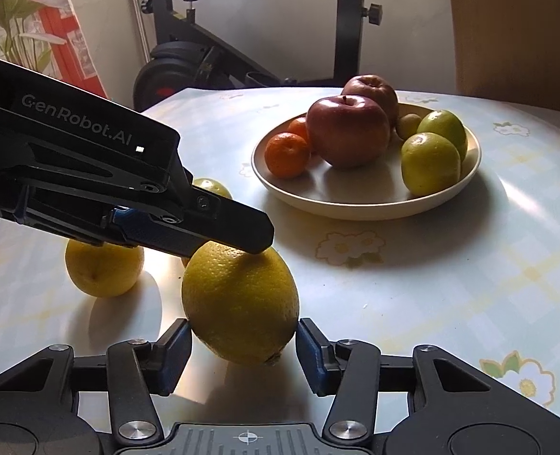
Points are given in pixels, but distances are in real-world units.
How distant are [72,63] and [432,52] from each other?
100.6cm

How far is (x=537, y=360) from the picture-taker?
132 mm

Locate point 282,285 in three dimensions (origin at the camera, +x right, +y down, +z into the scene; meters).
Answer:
(0.001, 0.020, 0.123)

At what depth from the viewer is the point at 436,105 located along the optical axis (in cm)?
39.4

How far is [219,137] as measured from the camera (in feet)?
1.410

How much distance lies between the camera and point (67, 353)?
7.4 centimetres

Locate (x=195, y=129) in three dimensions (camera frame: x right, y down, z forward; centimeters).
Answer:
(-11.4, -13.5, 46.9)

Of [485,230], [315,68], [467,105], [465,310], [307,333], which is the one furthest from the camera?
[315,68]

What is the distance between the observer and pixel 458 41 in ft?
1.302

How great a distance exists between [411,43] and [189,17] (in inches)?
26.07

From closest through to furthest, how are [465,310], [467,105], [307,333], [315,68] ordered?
[307,333] → [465,310] → [467,105] → [315,68]

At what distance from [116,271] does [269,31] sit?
3.819ft

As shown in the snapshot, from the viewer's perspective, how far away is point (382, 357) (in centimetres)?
8.9

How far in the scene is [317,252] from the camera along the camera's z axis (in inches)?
9.11

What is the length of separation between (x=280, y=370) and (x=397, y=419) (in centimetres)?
6.7

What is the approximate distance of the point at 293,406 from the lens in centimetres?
15.0

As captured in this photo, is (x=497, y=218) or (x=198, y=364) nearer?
(x=198, y=364)

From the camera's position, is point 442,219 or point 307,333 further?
point 442,219

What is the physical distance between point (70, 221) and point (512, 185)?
11.95 inches

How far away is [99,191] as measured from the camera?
0.373 ft

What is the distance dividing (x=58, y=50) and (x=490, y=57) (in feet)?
3.052

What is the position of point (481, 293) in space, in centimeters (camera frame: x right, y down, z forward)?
(11.1, 3.5, 17.1)

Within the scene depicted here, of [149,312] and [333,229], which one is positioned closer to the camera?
[149,312]
